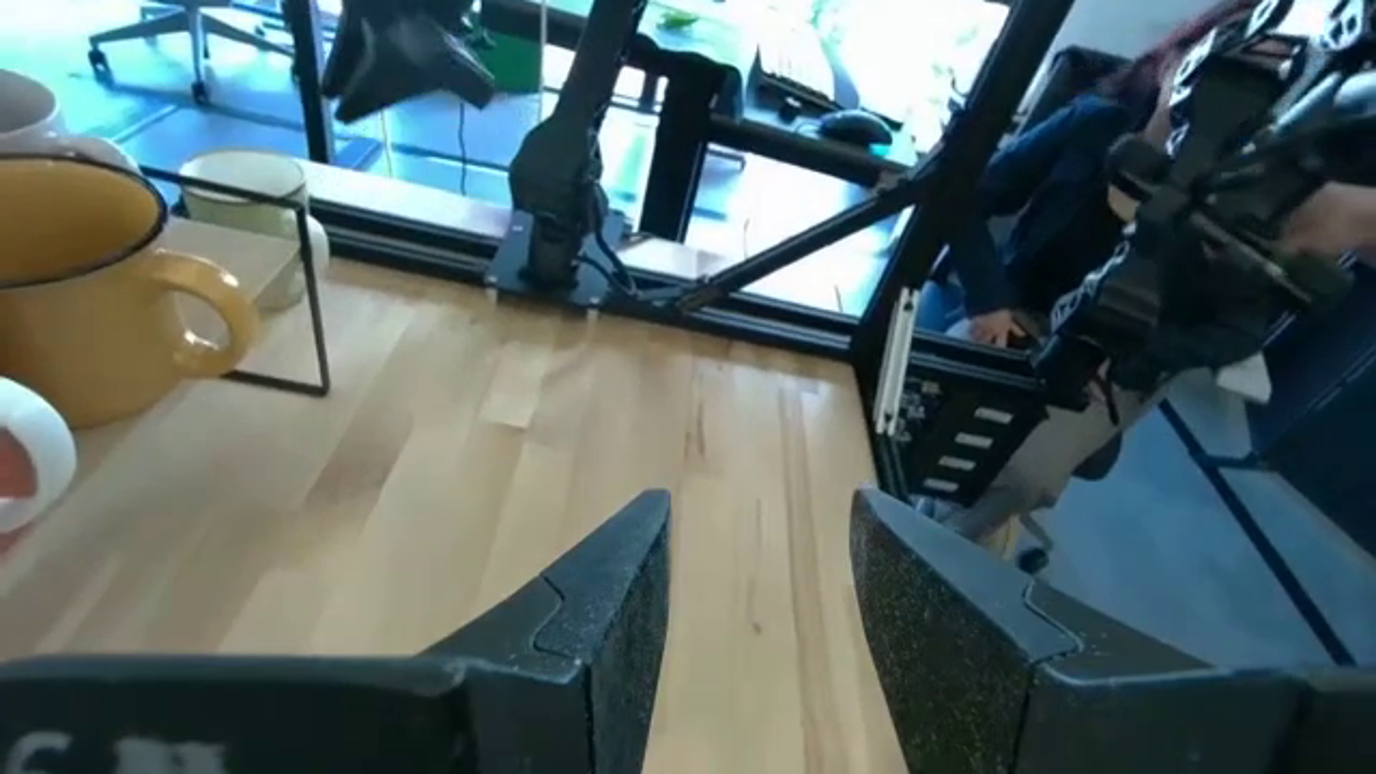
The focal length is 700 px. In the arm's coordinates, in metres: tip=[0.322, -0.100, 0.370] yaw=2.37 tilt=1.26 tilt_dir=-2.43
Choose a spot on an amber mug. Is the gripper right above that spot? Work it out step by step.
Amber mug: at (102, 351)
Where the gripper would land: below the image
Error right in the image ≈ -0.259 m
Error up in the image ≈ 0.197 m
Image right, in the arm's axes = (cos(yaw), sin(yaw)) = (cos(2.37), sin(2.37)) = (-0.717, 0.697)
Image up, in the arm's axes = (-sin(yaw), cos(yaw)) = (-0.697, -0.717)
Move = error right × image right + error up × image up = -0.259 × (-0.717, 0.697) + 0.197 × (-0.697, -0.717) = (0.048, -0.322) m
New position = tip + move = (0.322, -0.100) + (0.048, -0.322) = (0.370, -0.422) m
Length of the move = √(0.048² + (-0.322)²) = 0.326 m
Lined up (within 0.02 m)? 0.326 ≥ 0.02, so no
